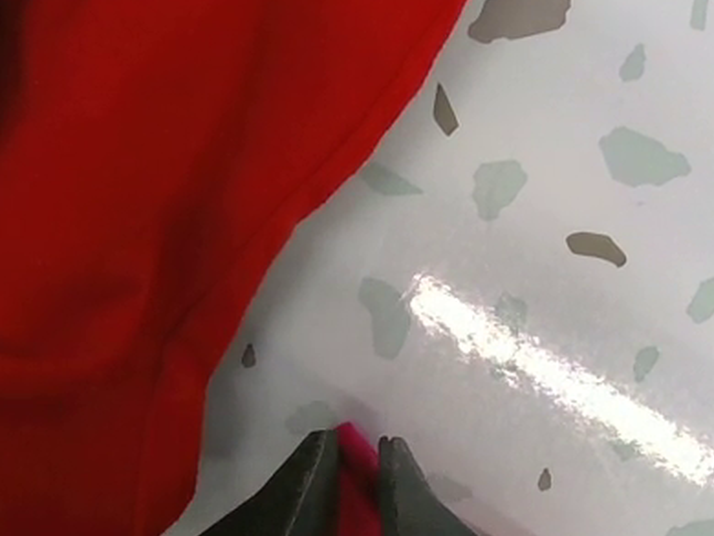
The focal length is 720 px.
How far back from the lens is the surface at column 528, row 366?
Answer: 6.2 inches
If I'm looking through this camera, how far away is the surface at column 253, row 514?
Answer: 3.8 inches
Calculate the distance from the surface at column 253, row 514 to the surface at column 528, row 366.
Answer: 3.2 inches
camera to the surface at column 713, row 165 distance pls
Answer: 6.2 inches
